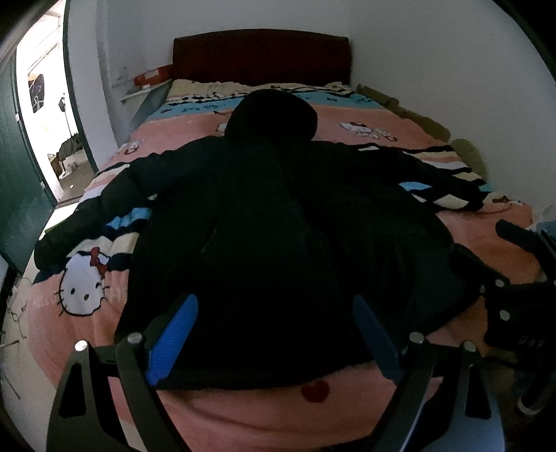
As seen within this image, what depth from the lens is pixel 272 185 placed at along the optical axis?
0.397m

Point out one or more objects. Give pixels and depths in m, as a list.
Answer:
- bed (351, 122): 0.888 m
- dark red headboard (261, 56): 1.237 m
- black hooded jacket (278, 223): 0.296 m

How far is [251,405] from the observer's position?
0.519ft

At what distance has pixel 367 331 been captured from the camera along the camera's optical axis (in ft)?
0.291

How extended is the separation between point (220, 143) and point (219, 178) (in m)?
0.148

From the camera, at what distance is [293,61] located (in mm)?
1299

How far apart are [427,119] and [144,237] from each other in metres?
1.327

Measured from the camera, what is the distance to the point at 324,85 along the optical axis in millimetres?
1471

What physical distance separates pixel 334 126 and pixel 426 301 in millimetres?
837

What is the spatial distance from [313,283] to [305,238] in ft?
0.227

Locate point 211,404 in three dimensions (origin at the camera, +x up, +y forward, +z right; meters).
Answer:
(-0.172, 0.159, -0.065)

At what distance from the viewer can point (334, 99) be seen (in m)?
1.183

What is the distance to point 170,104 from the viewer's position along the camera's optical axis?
1.120m

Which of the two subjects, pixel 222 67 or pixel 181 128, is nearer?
pixel 181 128

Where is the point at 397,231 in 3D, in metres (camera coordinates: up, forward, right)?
(0.005, 0.255, 0.164)

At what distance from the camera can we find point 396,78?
946mm

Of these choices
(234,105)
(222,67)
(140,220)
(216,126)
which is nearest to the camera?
(140,220)

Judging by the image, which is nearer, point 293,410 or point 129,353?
point 129,353
